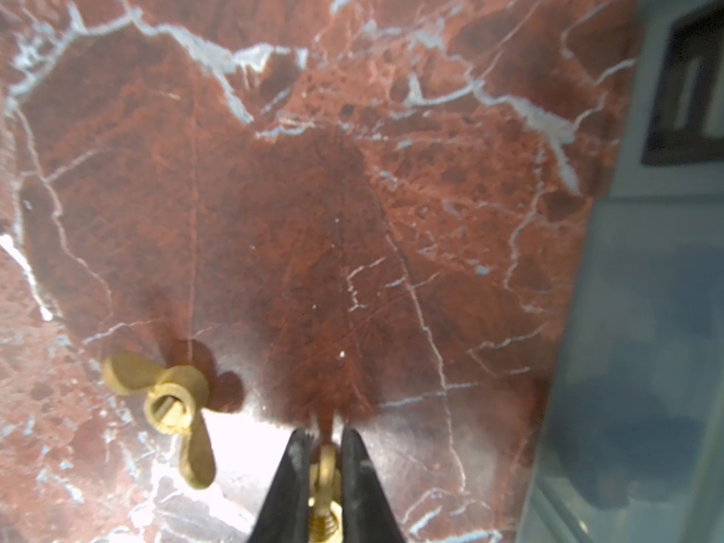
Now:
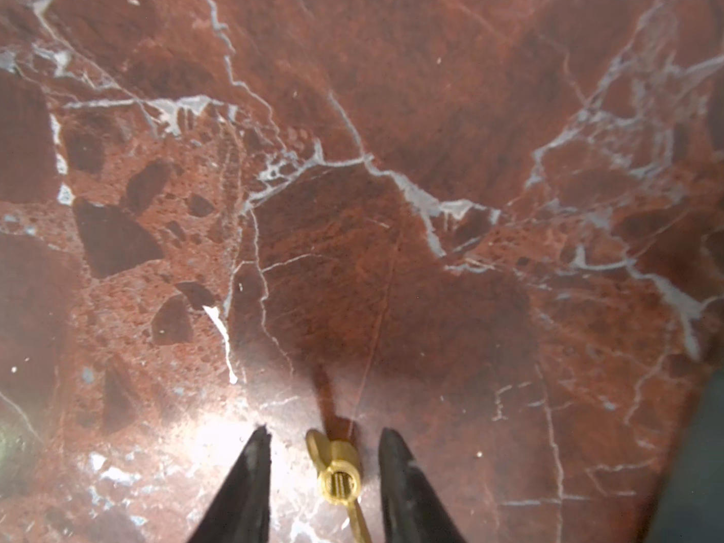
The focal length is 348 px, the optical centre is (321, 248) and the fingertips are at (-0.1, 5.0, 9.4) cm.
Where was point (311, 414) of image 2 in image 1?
[144, 341]
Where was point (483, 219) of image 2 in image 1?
[289, 65]
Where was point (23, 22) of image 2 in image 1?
out of view
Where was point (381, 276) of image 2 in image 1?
[184, 160]
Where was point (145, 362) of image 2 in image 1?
out of view
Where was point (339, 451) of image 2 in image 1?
[171, 375]
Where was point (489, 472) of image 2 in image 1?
[357, 373]
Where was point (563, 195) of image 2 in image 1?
[380, 13]
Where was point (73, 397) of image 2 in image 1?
out of view
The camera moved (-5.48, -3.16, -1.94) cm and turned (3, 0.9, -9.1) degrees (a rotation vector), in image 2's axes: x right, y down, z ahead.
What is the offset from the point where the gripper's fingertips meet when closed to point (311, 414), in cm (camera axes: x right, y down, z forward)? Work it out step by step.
Match in image 1: (144, 341)
Lens distortion: small
Corrected for the turn = (144, 341) rotated by (-3, -0.9, 9.1) degrees = (120, 331)
Shift in x = 120 - 311 = -191 px
Pixels from centre = 120 - 321 = -201 px
Depth = (focal length · move right - pixels from centre · move ahead) / shift = (348 · (-5.48) - (-201) · (-1.94)) / (-191) = (-1907.04 - 389.94) / (-191) = -2296.98 / (-191) = 12.0 cm
Right of the camera ≈ -0.3 cm
Down from the camera ≈ 5.4 cm
From the fingertips = (right, down, depth) - fingertips = (-0.3, 5.4, 12.0) - (-0.1, 5.0, 9.4) = (-0.2, 0.4, 2.6) cm
If I closed now, would that point be between the fingertips? no
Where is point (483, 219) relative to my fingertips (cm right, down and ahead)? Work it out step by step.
Match in image 1: (289, 65)
Lens distortion: small
Corrected for the turn = (289, 65) rotated by (-3, -0.9, 9.1) degrees = (312, 84)
Shift in x = 312 - 483 = -171 px
Pixels from centre = 312 - 321 = -9 px
Depth = (focal length · move right - pixels from centre · move ahead) / shift = (348 · (-5.48) - (-9) · (-1.94)) / (-171) = (-1907.04 - 17.46) / (-171) = -1924.5 / (-171) = 11.3 cm
Right of the camera = (x - centre x) · depth / focal length = (483 - 321) · 11.3 / 348 = 5.3 cm
Down from the camera = (y - centre y) · depth / focal length = (219 - 248) · 11.3 / 348 = -0.9 cm
From the fingertips = (right, down, depth) - fingertips = (5.3, -0.9, 11.3) - (-0.1, 5.0, 9.4) = (5.4, -5.9, 1.9) cm
If I closed now, would that point be between the fingertips? no
